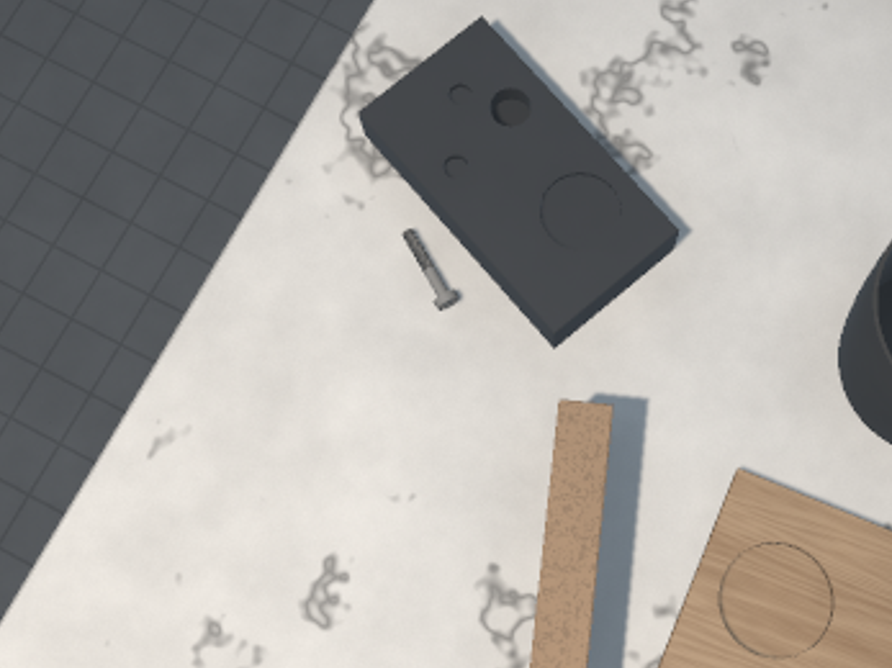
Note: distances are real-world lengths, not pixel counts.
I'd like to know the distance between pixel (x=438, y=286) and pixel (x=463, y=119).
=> 7.6 cm.
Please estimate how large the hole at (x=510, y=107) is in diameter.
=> 1.9 cm.
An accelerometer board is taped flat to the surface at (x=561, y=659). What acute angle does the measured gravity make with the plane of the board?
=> 90 degrees.
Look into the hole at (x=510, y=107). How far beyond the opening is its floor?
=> 1.3 cm.
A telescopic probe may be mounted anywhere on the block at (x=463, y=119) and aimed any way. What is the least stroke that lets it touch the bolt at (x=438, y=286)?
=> 1.3 cm.
